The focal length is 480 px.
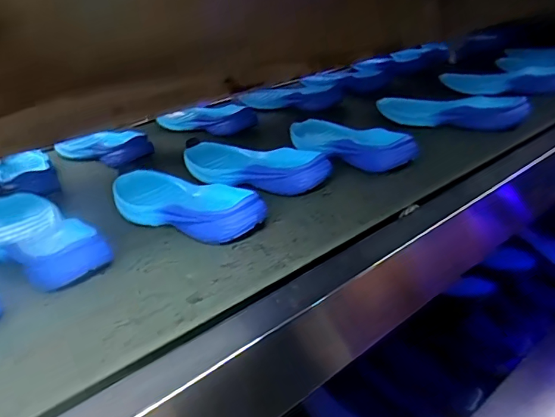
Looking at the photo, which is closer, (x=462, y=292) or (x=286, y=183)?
(x=286, y=183)

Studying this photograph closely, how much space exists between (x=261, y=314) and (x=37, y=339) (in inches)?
7.74

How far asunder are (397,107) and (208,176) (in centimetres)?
47.6

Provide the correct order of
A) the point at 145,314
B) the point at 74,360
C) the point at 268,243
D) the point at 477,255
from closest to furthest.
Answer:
the point at 74,360 → the point at 145,314 → the point at 268,243 → the point at 477,255

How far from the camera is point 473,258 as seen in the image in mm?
1082

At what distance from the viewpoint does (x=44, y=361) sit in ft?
1.265

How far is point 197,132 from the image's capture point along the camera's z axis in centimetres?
96.6

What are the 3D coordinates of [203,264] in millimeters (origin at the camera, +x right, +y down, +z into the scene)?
(-77, 58, 496)

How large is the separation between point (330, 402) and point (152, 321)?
0.512 m

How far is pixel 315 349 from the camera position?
981 millimetres

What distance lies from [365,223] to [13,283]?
39.3 cm

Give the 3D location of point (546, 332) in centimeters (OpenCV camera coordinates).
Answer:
(61.5, 28.3, 108.6)

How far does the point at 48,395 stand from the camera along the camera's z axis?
35.5cm

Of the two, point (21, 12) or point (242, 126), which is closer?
point (21, 12)

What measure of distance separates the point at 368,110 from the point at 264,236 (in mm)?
518

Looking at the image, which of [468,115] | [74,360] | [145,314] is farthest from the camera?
[468,115]

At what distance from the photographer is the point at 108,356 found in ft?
1.262

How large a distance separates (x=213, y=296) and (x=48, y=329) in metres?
0.148

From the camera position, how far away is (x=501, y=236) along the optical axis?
1029 mm

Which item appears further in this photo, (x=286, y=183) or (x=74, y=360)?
(x=286, y=183)

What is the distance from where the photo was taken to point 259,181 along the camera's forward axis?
650mm

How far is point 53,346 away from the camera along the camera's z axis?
40.1 cm

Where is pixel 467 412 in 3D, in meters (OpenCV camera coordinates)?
(0.359, 0.385, 0.897)
